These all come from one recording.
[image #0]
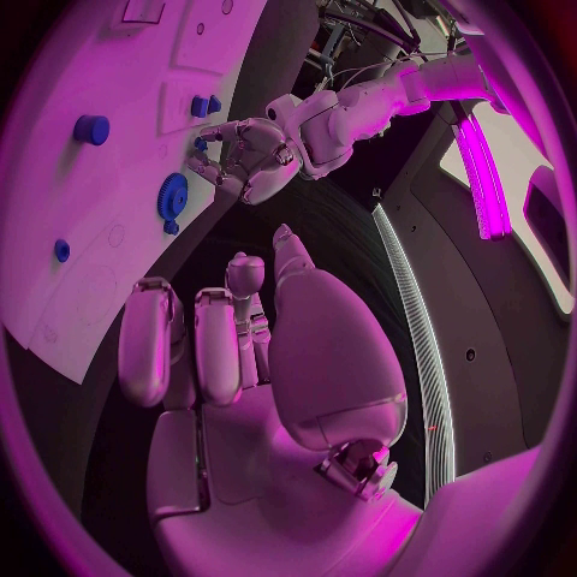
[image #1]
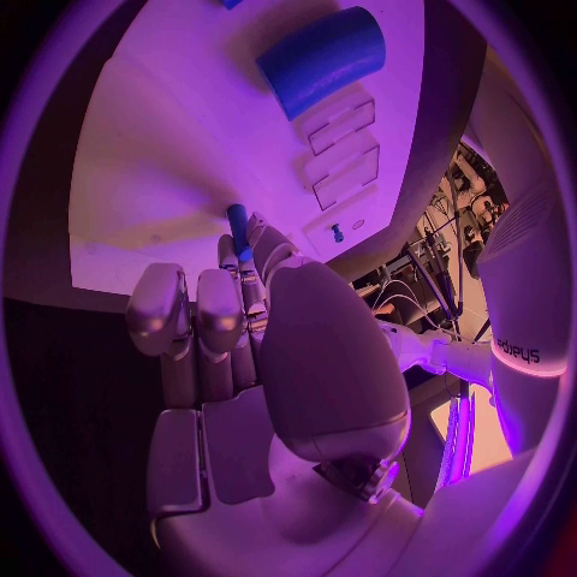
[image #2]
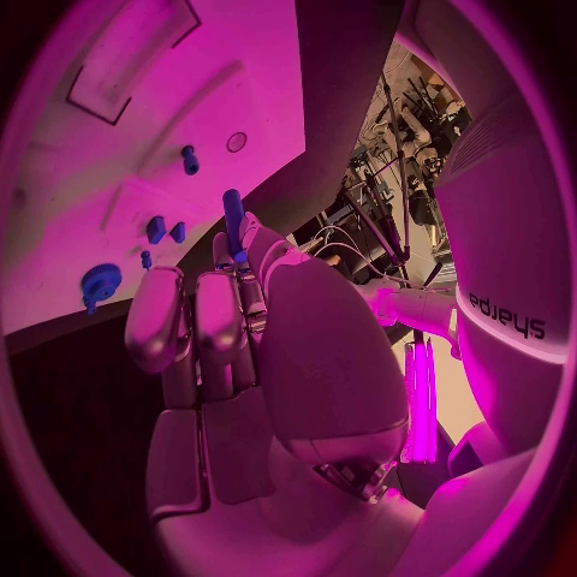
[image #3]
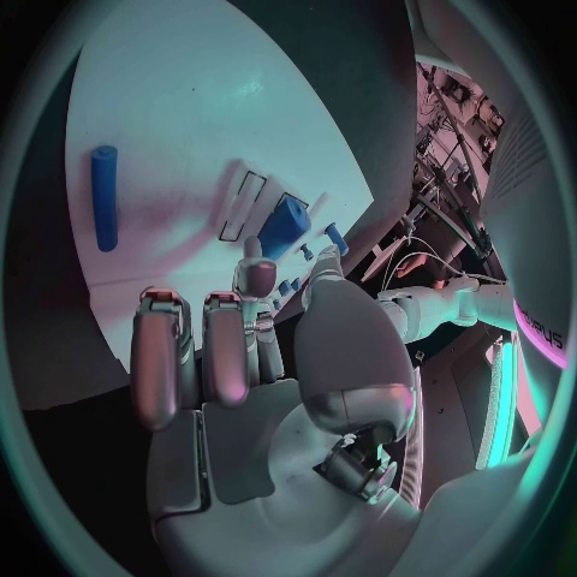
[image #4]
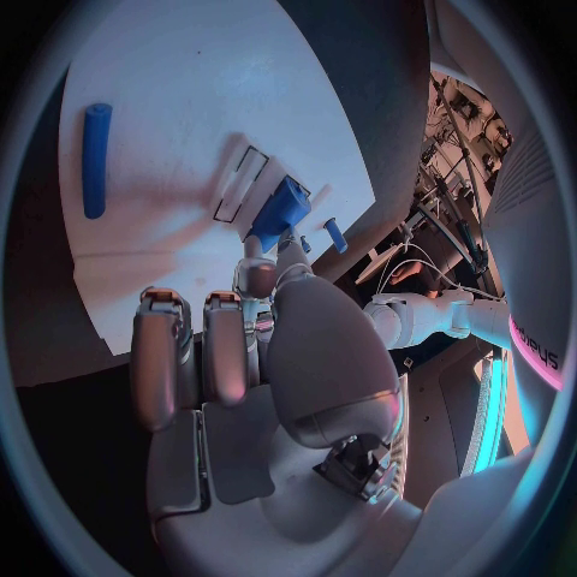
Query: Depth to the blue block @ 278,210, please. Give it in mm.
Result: About 122 millimetres.
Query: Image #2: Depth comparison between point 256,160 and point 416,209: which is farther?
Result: Point 416,209.
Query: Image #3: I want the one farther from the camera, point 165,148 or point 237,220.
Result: Point 237,220.
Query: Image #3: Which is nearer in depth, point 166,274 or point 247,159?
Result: Point 247,159.
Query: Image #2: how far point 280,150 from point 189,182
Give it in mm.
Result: About 128 millimetres.
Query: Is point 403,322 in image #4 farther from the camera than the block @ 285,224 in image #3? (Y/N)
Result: Y.
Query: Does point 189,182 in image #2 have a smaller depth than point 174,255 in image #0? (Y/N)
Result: Y.
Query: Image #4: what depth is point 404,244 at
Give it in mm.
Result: About 1221 millimetres.
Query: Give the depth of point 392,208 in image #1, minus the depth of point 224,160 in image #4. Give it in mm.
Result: 151 millimetres.
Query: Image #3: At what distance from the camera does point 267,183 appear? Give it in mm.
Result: About 114 millimetres.
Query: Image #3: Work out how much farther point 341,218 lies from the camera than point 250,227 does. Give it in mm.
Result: About 120 millimetres.
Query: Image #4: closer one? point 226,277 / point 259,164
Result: Point 259,164.
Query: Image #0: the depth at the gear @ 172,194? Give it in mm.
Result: About 185 millimetres.
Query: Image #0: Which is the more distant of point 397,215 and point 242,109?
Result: Point 397,215.
